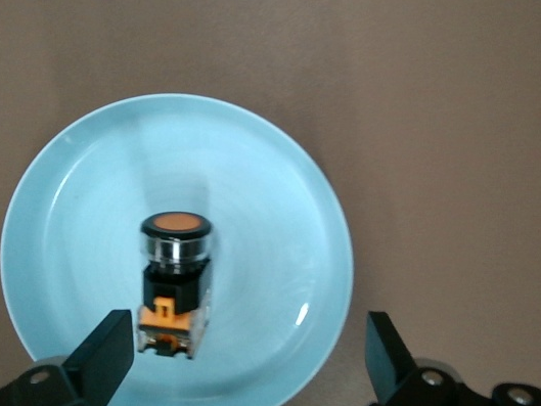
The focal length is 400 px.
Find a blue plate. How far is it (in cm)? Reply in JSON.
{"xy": [252, 190], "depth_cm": 21.8}
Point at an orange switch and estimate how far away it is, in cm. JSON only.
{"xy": [176, 282], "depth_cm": 19.2}
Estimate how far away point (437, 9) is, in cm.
21.6
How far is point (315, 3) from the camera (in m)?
0.215
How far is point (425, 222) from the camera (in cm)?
22.8
